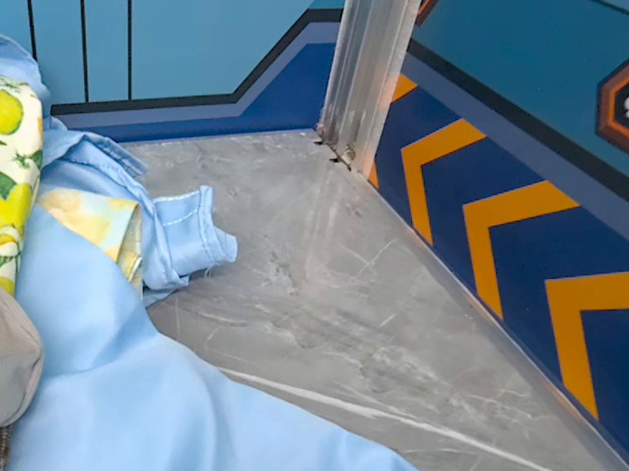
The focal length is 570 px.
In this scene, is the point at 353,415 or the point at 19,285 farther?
the point at 353,415

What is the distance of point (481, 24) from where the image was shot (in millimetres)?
433

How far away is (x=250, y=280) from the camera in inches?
13.17

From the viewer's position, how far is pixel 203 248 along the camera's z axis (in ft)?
0.910

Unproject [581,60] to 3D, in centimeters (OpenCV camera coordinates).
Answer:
(14.0, -8.7, 37.2)

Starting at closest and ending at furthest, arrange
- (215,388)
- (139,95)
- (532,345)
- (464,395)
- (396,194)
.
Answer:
(215,388), (464,395), (532,345), (139,95), (396,194)

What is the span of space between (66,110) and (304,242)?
0.222 meters

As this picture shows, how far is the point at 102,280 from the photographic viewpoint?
22.8 cm

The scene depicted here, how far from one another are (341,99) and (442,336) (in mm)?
265

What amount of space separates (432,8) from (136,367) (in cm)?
36.3

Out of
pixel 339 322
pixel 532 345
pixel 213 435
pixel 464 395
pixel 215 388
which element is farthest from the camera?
pixel 532 345

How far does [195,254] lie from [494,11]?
0.263 metres

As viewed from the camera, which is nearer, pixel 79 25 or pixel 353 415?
pixel 353 415

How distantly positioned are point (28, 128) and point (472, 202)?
31.4 centimetres

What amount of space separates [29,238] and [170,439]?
0.100 meters

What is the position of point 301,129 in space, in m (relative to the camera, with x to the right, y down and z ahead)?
(-0.018, -0.090, 0.553)

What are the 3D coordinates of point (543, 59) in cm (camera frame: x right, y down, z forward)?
(12.8, -9.4, 39.3)

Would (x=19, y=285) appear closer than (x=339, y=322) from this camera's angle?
Yes

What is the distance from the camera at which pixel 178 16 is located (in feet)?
1.470

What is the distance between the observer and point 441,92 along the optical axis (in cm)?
47.1

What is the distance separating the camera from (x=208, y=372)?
230 mm

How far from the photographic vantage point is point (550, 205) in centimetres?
39.4

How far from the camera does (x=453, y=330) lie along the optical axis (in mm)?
338
